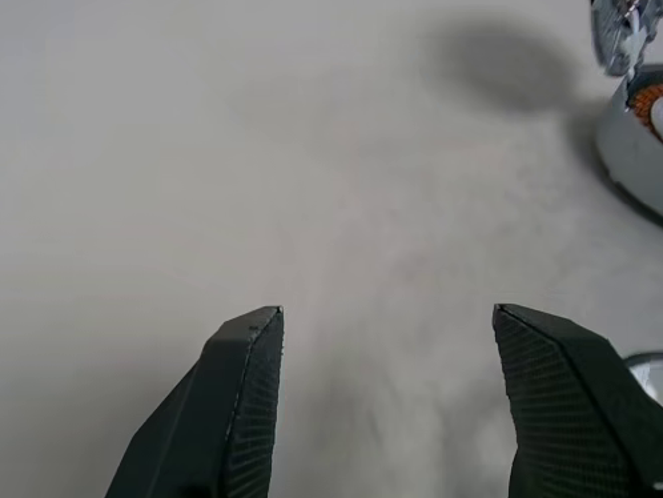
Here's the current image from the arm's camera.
[request] Farther one, the spot at pixel 293,258 or the spot at pixel 638,208?
[reply] The spot at pixel 638,208
[request] Farther one, the spot at pixel 265,473 or the spot at pixel 657,187?
[reply] The spot at pixel 657,187
[request] Farther one, the spot at pixel 374,236 or the spot at pixel 329,329?
[reply] The spot at pixel 374,236
